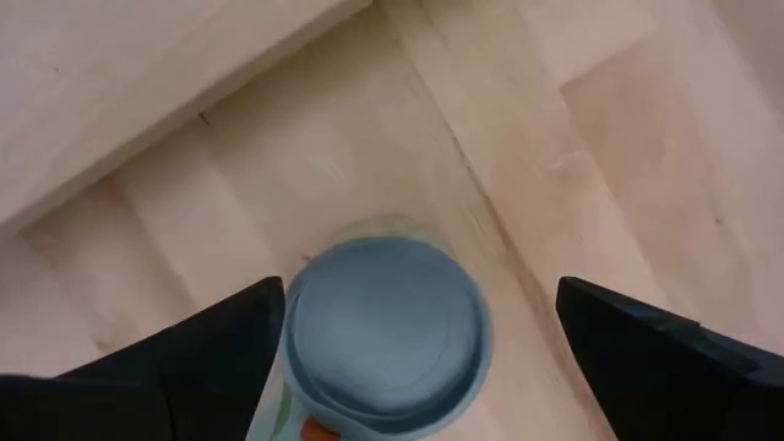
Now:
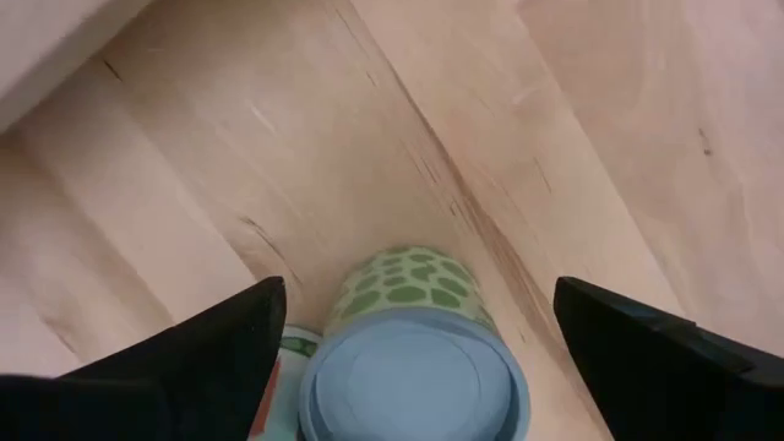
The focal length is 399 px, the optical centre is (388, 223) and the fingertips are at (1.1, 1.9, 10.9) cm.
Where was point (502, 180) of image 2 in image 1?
[540, 231]
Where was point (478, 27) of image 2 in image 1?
[527, 104]
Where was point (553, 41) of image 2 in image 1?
[589, 119]
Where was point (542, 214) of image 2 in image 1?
[573, 264]
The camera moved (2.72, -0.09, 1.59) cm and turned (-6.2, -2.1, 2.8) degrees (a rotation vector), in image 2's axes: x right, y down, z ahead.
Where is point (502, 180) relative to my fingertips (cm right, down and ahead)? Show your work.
In image 1: (540, 231)
Lens distortion: small
Corrected for the turn = (540, 231) rotated by (6.2, 2.1, -2.8) degrees = (557, 180)
Shift in x = 557 - 502 = 55 px
Pixels from centre = 557 - 388 = 169 px
Depth = (focal length * move right - pixels from centre * move ahead) / shift = (399 * 2.72 - 169 * 1.59) / 55 = (1085.28 - 268.71) / 55 = 816.57 / 55 = 14.8 cm
Right of the camera = (x - centre x) * depth / focal length = (502 - 388) * 14.8 / 399 = 4.2 cm
Down from the camera = (y - centre y) * depth / focal length = (180 - 223) * 14.8 / 399 = -1.6 cm
From the fingertips = (right, down, depth) - fingertips = (4.2, -1.6, 14.8) - (1.1, 1.9, 10.9) = (3.1, -3.5, 3.9) cm
Between the fingers? no
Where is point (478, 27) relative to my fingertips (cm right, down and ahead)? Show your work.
In image 1: (527, 104)
Lens distortion: small
Corrected for the turn = (527, 104) rotated by (6.2, 2.1, -2.8) degrees = (542, 46)
Shift in x = 542 - 478 = 64 px
Pixels from centre = 542 - 388 = 154 px
Depth = (focal length * move right - pixels from centre * move ahead) / shift = (399 * 2.72 - 154 * 1.59) / 64 = (1085.28 - 244.86) / 64 = 840.42 / 64 = 13.1 cm
Right of the camera = (x - centre x) * depth / focal length = (478 - 388) * 13.1 / 399 = 3.0 cm
Down from the camera = (y - centre y) * depth / focal length = (27 - 223) * 13.1 / 399 = -6.4 cm
From the fingertips = (right, down, depth) - fingertips = (3.0, -6.4, 13.1) - (1.1, 1.9, 10.9) = (1.9, -8.3, 2.2) cm
Between the fingers? no
